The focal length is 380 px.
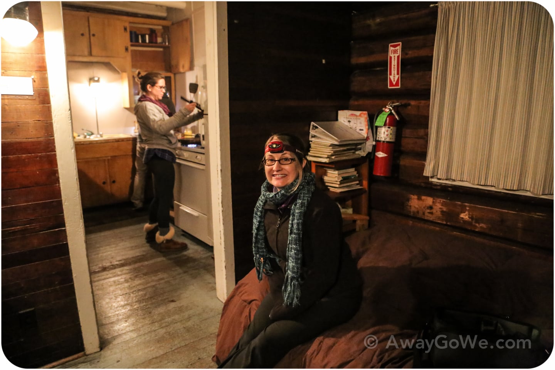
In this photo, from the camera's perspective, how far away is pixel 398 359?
5.31ft

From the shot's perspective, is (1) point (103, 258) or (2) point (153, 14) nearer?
(1) point (103, 258)

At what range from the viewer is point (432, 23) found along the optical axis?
9.04 ft

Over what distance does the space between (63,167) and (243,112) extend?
121 cm

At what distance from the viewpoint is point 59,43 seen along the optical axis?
6.62ft

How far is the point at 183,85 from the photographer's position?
5566mm

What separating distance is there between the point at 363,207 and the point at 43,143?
236cm

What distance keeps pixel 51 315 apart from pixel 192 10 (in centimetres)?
395

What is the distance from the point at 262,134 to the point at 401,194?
123cm

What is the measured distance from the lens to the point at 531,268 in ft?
6.94

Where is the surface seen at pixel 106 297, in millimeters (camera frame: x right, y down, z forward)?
(-1359, 891, 3027)

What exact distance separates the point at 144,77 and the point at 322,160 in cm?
196

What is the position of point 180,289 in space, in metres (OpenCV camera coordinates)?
(-0.80, 0.86, 3.15)

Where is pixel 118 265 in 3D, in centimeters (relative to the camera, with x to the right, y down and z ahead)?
(-149, 75, 357)

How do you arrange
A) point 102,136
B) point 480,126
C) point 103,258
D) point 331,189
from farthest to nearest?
point 102,136 → point 103,258 → point 331,189 → point 480,126

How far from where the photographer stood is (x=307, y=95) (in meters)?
3.09

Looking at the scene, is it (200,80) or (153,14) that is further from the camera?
(153,14)

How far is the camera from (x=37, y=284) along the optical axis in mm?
2178

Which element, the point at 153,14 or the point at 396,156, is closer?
the point at 396,156

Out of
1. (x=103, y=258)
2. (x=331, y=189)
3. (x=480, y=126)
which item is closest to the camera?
(x=480, y=126)

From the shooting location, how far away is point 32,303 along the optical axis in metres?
2.17

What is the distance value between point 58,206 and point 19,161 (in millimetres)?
312

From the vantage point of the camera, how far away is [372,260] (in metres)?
2.31
